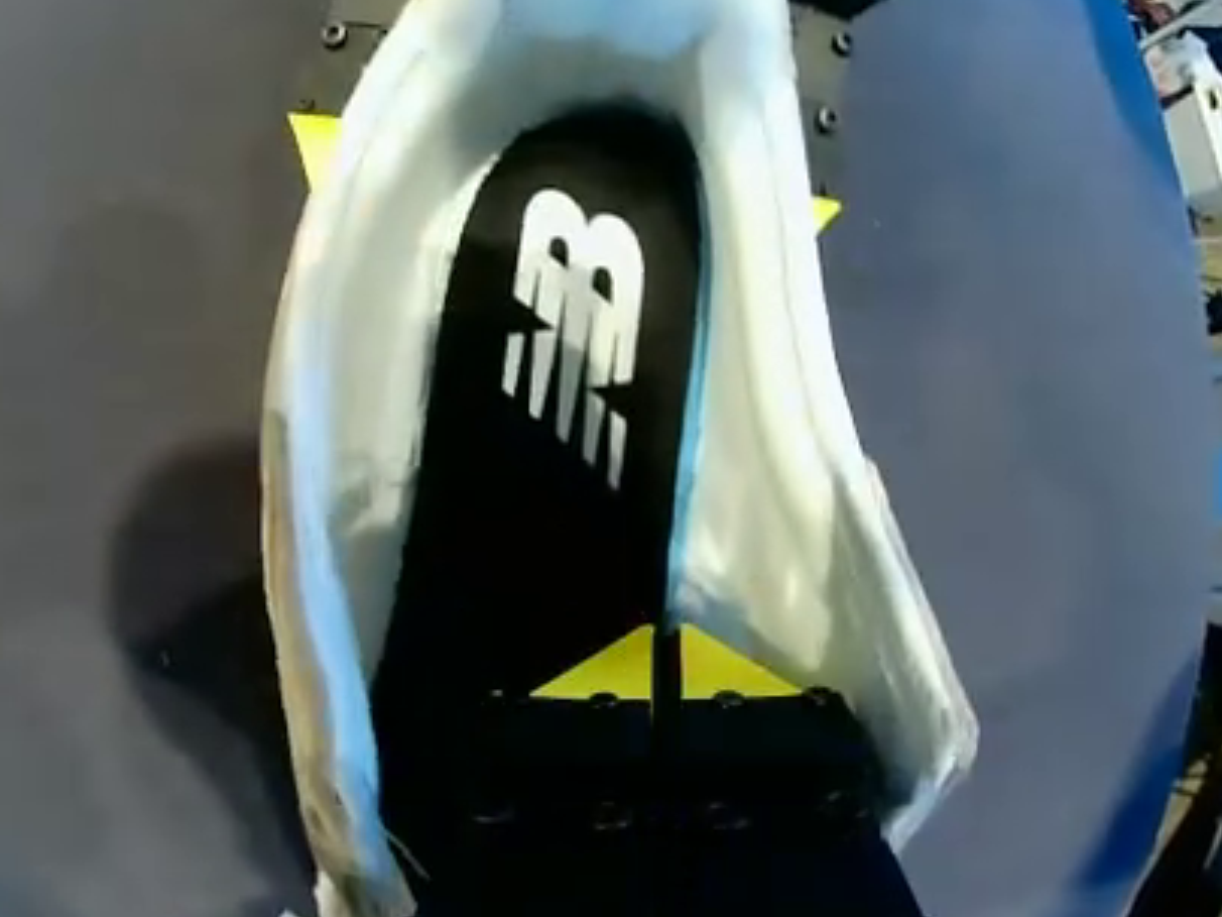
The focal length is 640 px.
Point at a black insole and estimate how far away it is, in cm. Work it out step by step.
Pixel: (542, 506)
Opposite edges: (425, 435), (676, 479)
Apparent size = sqrt((676 - 425)**2 + (479 - 435)**2) = 255 px
Physical size ~ 4.4 cm
Depth = focal length * physical size / apparent size = 640 * 4.4 / 255 = 11.0 cm
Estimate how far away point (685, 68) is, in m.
0.087
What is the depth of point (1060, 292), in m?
0.231
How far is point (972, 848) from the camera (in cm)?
18.8
